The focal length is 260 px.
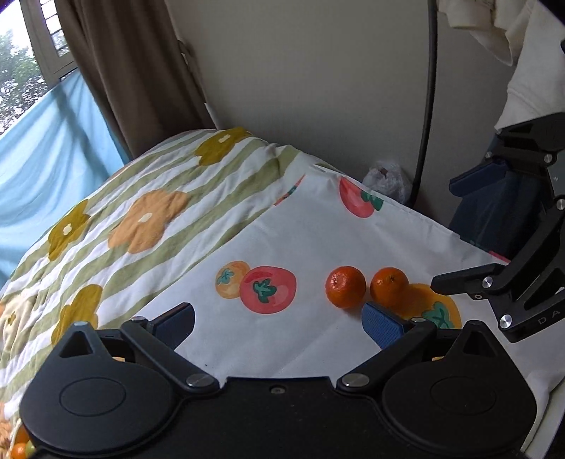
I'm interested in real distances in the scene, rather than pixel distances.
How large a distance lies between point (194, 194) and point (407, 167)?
2.164ft

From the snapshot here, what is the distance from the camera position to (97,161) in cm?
116.5

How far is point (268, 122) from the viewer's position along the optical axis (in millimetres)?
1036

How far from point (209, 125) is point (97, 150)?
66.0cm

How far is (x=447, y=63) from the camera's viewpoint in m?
0.410

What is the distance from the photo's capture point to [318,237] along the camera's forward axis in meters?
0.304

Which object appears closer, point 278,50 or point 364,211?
point 364,211

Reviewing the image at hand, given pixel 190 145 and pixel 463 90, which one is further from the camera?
pixel 190 145

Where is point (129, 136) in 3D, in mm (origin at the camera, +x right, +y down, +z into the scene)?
(-757, -552, 1108)

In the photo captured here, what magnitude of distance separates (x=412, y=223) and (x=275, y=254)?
15.4 centimetres

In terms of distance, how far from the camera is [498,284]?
9.6cm

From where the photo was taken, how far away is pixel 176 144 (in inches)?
41.45

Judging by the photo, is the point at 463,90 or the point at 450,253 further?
the point at 463,90

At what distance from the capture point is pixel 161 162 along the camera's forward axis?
0.953 metres

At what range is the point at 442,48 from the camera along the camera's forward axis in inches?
15.32

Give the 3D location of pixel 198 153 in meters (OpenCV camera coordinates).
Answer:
(-0.307, -0.356, 0.951)

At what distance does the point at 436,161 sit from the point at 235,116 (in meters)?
0.932

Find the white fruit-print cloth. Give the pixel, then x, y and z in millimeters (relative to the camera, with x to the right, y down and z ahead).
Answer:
(311,240), at (38, -5, 303)

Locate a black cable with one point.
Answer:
(430,106)
